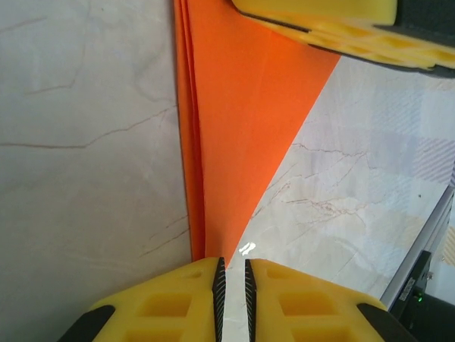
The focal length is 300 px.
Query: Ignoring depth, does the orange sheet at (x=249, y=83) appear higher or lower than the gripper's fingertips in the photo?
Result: Higher.
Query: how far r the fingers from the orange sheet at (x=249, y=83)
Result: About 2.3 in.
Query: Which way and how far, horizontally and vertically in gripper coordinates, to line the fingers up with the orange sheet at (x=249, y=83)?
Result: 0.2 in to the right, 2.1 in up.
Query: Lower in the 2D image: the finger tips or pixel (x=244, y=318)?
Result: Pixel (x=244, y=318).
